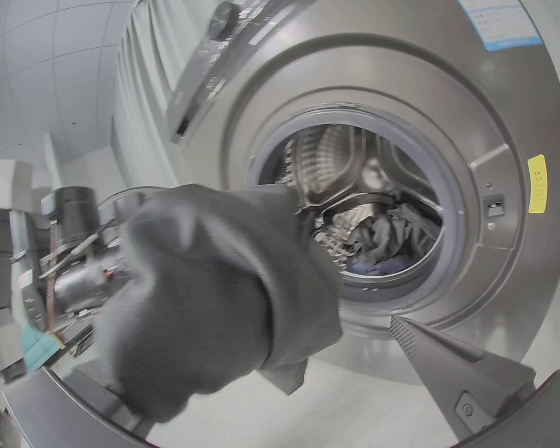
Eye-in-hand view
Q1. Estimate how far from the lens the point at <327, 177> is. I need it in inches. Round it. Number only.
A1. 21

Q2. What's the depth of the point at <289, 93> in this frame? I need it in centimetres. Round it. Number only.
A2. 20

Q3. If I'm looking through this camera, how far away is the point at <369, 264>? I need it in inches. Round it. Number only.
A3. 14

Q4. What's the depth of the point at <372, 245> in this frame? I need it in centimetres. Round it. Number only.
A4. 36

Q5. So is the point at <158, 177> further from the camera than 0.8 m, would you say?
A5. Yep

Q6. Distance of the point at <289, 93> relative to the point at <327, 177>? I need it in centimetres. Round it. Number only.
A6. 37

